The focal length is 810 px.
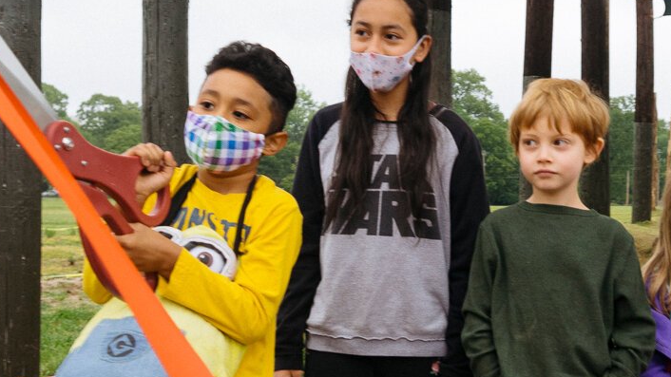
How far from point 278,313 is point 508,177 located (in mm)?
43611

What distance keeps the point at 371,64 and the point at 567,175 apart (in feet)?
1.94

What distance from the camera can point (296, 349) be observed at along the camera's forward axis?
7.23 ft

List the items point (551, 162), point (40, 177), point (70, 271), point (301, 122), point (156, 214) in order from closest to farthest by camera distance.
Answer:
point (156, 214)
point (551, 162)
point (40, 177)
point (70, 271)
point (301, 122)

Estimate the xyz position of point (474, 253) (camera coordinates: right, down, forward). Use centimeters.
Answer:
(36, 17, 215)

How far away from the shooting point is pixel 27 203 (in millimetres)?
3406

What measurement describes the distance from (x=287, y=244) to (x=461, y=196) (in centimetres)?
64

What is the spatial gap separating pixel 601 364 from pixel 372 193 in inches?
28.3

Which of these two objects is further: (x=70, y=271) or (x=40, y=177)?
(x=70, y=271)

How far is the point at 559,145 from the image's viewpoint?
211cm

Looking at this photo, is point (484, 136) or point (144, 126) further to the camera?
point (484, 136)

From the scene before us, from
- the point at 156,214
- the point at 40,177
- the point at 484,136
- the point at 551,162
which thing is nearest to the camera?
the point at 156,214

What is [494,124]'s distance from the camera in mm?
58592

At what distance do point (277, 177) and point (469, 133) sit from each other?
2098 centimetres

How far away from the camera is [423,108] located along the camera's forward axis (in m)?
2.28

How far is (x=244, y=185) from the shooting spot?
1876 mm

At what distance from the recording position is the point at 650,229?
13.9 m

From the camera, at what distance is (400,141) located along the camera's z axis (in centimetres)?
223

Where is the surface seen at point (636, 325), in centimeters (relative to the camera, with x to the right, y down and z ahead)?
(75, 34, 205)

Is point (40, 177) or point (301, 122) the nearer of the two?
point (40, 177)

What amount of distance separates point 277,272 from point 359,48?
0.78 metres

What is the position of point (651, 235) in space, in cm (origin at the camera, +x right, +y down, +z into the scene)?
(479, 71, 1255)

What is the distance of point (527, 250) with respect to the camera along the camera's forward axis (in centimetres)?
208
